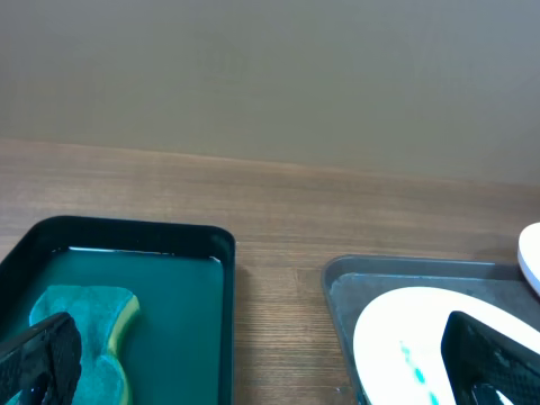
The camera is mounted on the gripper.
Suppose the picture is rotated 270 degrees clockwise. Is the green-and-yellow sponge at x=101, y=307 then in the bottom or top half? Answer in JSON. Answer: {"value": "bottom"}
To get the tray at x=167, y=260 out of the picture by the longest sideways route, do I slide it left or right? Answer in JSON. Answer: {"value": "right"}
